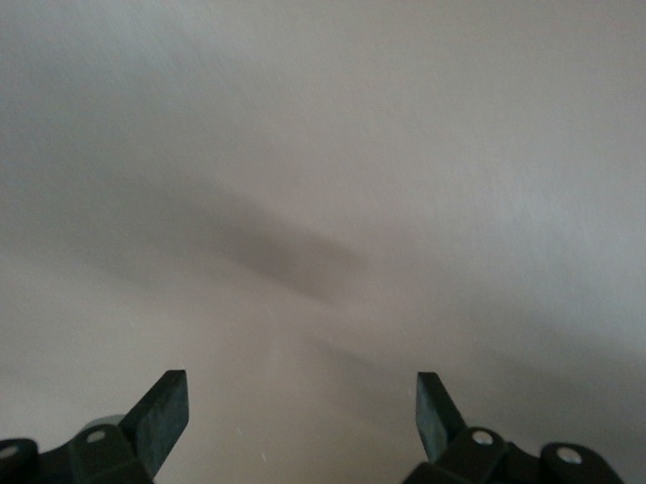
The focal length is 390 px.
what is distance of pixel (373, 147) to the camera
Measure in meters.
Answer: Its depth is about 0.212 meters.
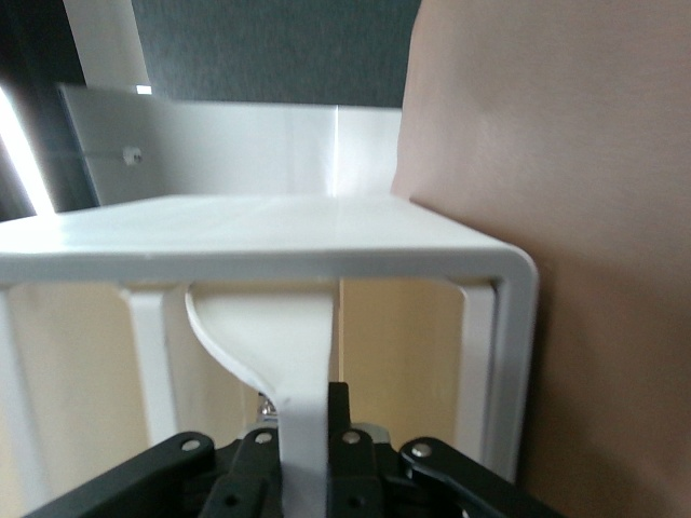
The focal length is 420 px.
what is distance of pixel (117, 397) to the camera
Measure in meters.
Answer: Its depth is about 0.208 meters.
